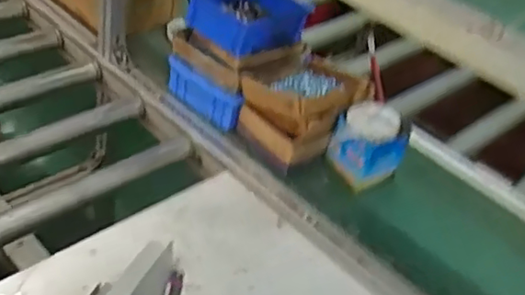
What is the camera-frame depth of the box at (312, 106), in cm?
109.4
